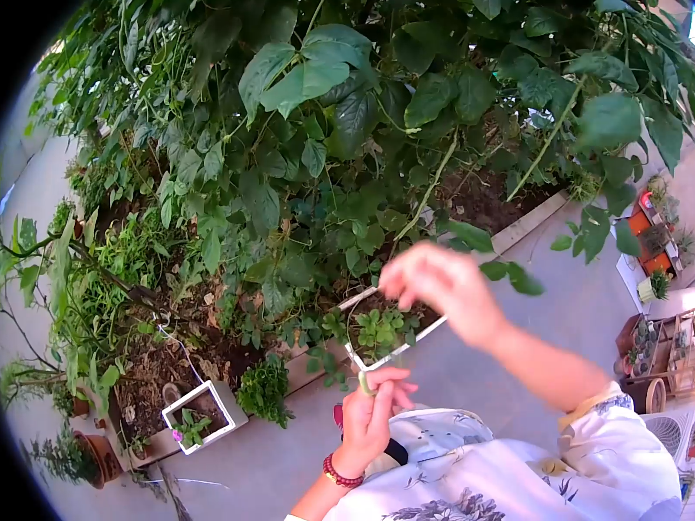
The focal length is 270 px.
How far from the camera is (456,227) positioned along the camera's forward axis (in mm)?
469

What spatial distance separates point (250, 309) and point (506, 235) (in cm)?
164.1

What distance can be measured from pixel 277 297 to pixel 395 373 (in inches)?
19.43

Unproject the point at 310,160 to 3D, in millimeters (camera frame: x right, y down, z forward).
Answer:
(-59, -151, 386)

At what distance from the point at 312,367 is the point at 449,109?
3.710ft

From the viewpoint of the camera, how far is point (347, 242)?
77.8 centimetres

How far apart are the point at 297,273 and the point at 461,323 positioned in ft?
1.868

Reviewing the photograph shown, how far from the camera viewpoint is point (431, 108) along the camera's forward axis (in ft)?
0.966

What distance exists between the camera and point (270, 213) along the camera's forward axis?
42.0 centimetres

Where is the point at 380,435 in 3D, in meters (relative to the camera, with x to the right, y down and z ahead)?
(0.032, 0.202, 0.259)

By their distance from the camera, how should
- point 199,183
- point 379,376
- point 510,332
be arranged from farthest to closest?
point 199,183 > point 379,376 > point 510,332

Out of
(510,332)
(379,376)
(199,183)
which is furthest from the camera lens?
(199,183)

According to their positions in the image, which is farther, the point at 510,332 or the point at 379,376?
the point at 379,376

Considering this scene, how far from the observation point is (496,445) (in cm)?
22.8

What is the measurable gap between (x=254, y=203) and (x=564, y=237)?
1.755 ft

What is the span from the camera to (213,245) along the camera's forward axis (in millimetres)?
467

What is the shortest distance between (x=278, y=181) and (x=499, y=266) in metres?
0.496

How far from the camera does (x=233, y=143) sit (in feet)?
1.411

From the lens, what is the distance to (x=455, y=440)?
0.356 meters

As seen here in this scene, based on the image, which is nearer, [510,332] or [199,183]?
[510,332]

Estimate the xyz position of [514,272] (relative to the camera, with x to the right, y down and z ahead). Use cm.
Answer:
(30.2, 1.9, 41.7)

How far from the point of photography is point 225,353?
50.90 inches
